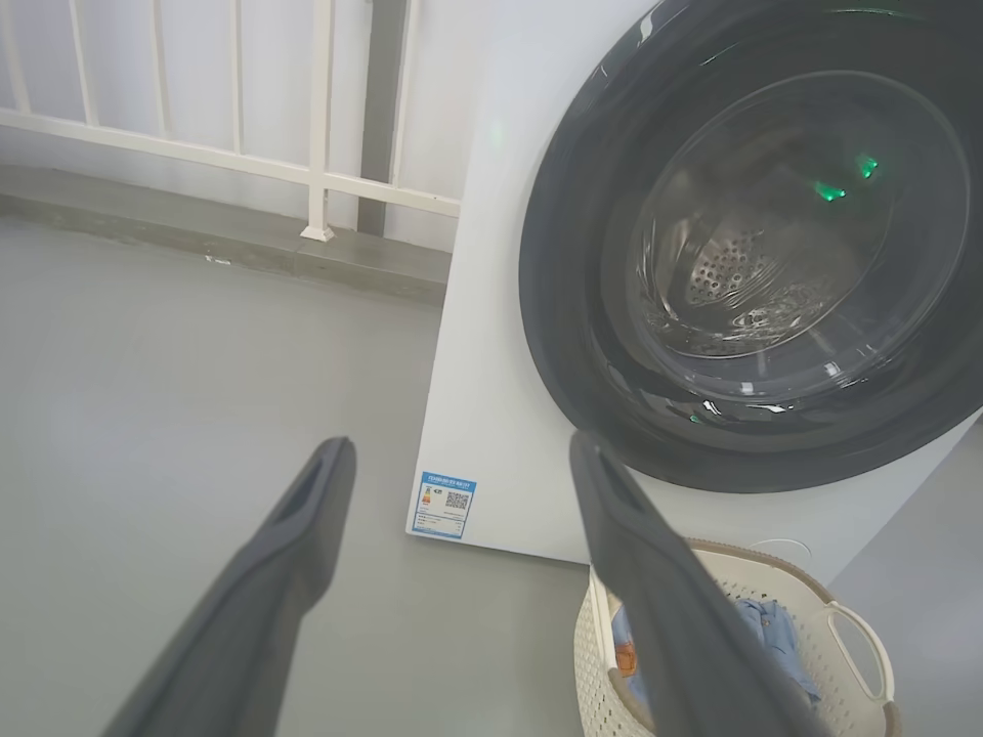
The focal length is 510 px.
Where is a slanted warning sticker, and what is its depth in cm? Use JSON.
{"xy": [447, 492], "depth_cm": 60.8}
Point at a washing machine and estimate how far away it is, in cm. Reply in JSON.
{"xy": [793, 192], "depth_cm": 44.8}
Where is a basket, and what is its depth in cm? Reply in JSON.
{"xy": [857, 712], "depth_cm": 48.3}
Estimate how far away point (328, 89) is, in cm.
112.5
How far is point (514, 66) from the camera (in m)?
0.372
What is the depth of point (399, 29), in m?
1.091
